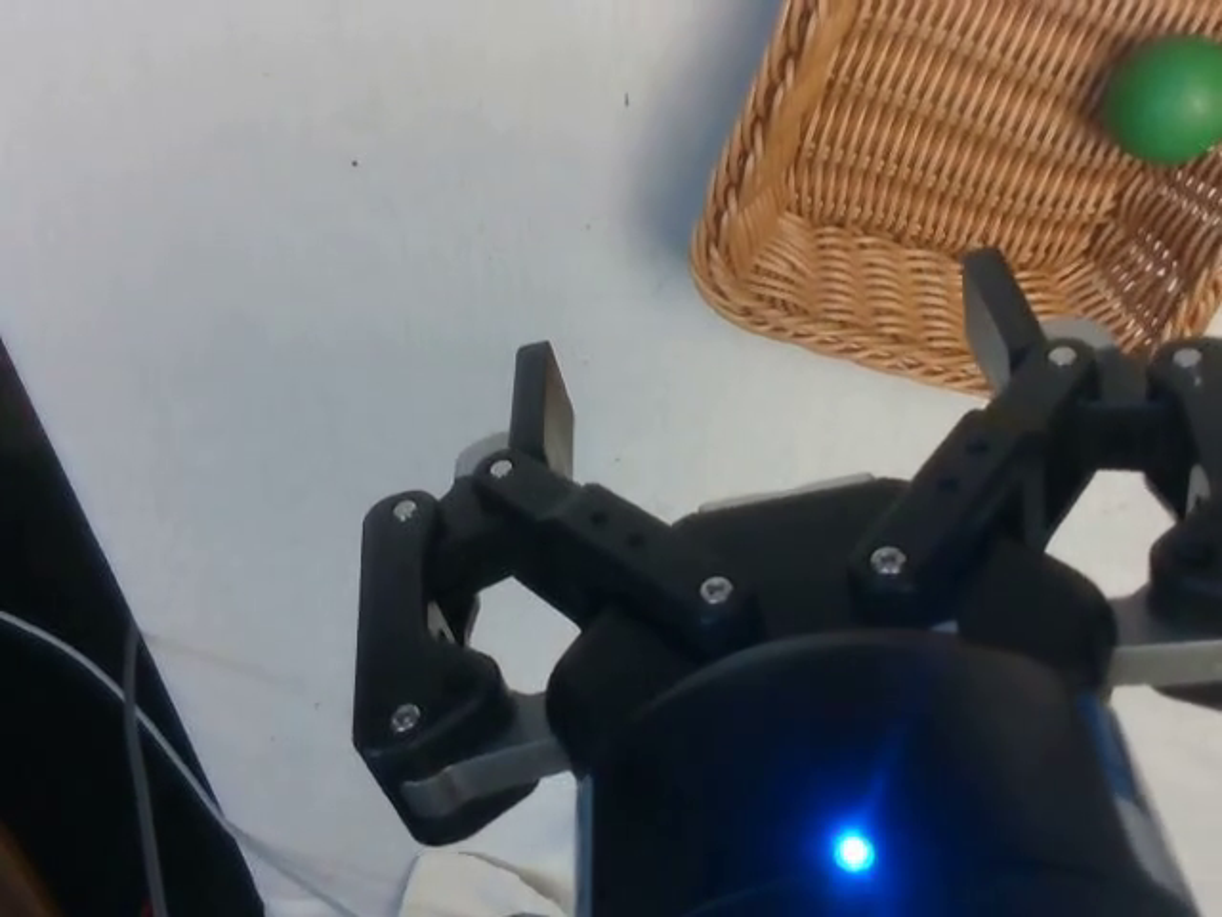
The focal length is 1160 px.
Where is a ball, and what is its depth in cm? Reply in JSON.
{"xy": [1165, 98], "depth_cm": 40.0}
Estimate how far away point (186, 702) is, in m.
0.72
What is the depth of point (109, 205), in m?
0.49
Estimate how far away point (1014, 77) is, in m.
0.43
